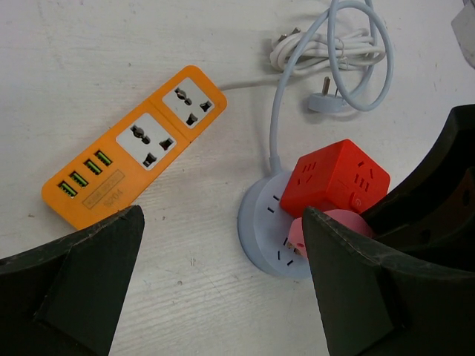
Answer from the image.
Q1. Pulling the orange power strip toward the side edge of the photo it's closest to: right or left?
A1. Left

Q2. If you average the pixel positions of the round blue socket hub and the orange power strip, is the result to the left or right of the orange power strip?
A2. Right

Q3. Sorting by position in the frame with the lowest in the image listed first, which of the pink plug or the orange power strip comes first?
A3. The pink plug

